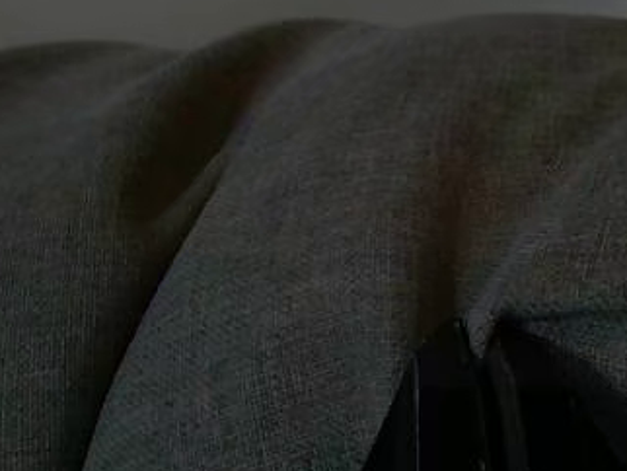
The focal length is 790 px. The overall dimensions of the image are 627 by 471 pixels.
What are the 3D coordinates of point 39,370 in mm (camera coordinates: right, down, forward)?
(-38, 19, 116)

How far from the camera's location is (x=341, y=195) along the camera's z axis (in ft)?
0.40

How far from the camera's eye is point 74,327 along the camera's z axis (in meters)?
0.12

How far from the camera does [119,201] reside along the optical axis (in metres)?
0.13

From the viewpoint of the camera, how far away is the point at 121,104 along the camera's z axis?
15.1cm

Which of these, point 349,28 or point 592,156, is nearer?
point 592,156

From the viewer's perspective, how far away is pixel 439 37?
5.98 inches

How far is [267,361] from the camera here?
10.7 centimetres

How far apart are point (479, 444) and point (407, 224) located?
4.0 centimetres

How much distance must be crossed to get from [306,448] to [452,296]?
0.03 m

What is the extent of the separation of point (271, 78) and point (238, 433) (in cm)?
9.1

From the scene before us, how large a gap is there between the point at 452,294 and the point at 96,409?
53 mm

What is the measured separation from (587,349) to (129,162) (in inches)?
3.21

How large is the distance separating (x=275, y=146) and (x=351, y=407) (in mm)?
54

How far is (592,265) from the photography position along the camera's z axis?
9.7 cm

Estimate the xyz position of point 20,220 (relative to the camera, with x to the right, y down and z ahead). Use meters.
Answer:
(-0.046, -0.002, 0.131)

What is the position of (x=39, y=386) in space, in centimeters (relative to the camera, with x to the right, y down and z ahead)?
(-3.8, 2.1, 11.5)

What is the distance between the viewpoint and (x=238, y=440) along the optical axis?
10.3 centimetres

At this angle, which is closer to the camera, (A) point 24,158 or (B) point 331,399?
(B) point 331,399

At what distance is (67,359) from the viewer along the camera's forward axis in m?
0.12
